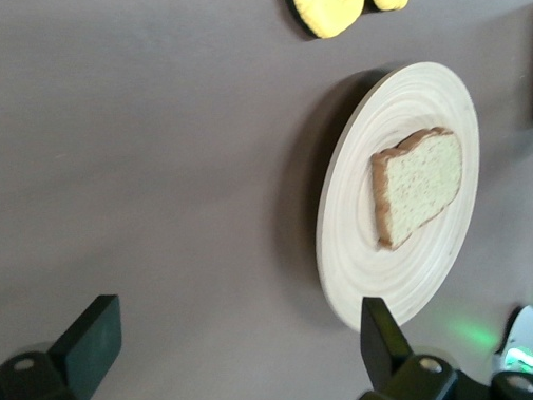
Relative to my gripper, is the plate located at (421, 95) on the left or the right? right
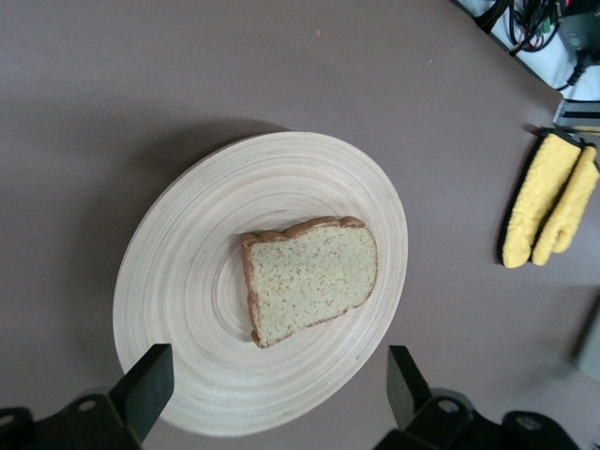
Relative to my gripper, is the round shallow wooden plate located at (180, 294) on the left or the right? left
